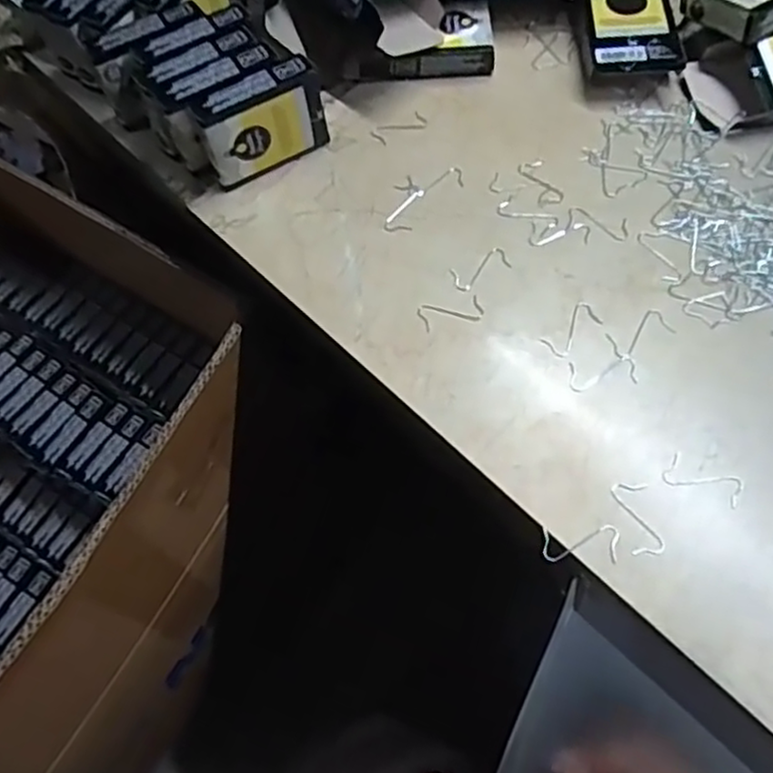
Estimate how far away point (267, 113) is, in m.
0.40
